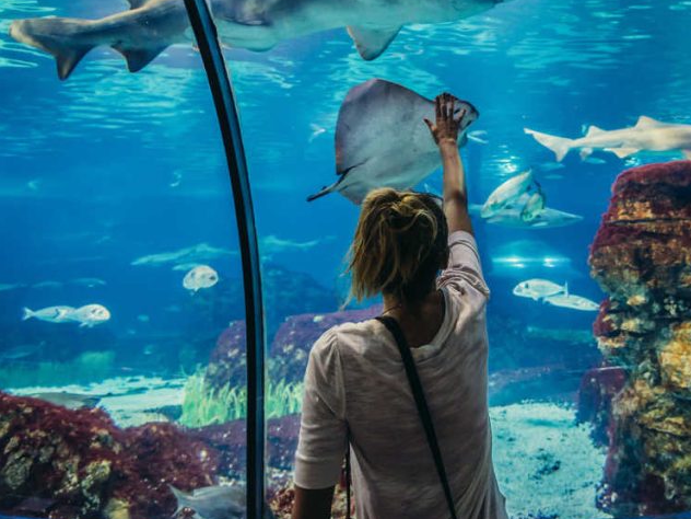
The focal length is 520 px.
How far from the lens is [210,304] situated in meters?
24.6

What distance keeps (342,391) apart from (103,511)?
3806mm

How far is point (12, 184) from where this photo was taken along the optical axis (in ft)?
184

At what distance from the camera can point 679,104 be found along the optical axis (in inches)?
779

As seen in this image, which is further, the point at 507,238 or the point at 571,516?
the point at 507,238

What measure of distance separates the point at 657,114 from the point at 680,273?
20807 millimetres

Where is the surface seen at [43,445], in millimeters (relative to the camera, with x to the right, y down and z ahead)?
(-2301, 1411, 4436)

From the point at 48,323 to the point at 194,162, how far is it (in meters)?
17.3

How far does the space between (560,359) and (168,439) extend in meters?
14.0

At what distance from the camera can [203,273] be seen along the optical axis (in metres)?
18.4

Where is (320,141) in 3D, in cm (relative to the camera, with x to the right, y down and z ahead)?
(-140, -734, 3232)

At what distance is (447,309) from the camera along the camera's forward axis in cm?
144

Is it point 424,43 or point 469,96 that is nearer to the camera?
point 424,43

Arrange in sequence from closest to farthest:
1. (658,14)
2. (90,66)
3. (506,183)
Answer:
1. (506,183)
2. (658,14)
3. (90,66)

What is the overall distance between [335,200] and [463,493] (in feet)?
205

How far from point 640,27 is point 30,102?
25.9 meters

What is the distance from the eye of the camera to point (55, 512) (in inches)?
162

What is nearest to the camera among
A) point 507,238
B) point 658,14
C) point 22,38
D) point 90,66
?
point 22,38

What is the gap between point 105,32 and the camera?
3.40 meters

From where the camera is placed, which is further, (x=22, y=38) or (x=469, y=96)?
(x=469, y=96)

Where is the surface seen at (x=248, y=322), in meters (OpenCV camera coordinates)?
(-0.53, 0.35, 3.08)

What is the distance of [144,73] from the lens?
67.4 ft

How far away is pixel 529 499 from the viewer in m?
4.93
